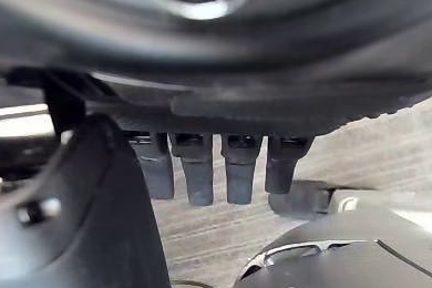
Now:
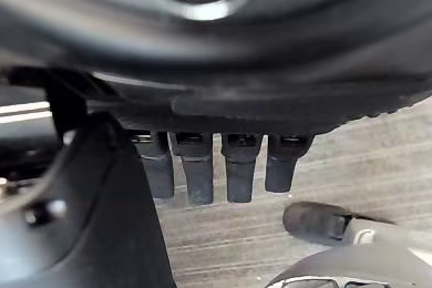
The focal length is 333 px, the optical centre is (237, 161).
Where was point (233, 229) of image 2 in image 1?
[220, 214]
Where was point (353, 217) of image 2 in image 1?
[336, 189]
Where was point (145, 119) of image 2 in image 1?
on the gripper
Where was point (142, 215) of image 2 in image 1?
on the gripper
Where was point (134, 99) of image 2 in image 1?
on the gripper
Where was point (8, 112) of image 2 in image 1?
moved
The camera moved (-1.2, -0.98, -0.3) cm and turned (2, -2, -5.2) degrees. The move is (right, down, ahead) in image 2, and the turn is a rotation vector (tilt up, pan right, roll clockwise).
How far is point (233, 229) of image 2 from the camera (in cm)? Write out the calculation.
Same point in image 1: (220, 214)
Lens distortion: small
With the camera's turn undone = (220, 214) rotated by (-2, 2, 5.2) degrees = (226, 225)
Parallax in x = 226 − 233 = -7 px, too small to triangulate
Depth by eye ≈ 60.2 cm
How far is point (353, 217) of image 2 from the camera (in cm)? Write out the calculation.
Same point in image 1: (336, 189)
Lens distortion: small
With the camera's turn undone = (336, 189) rotated by (-2, 2, 5.2) degrees = (346, 211)
Parallax in x = 346 − 353 = -7 px, too small to triangulate
Depth by eye ≈ 54.6 cm
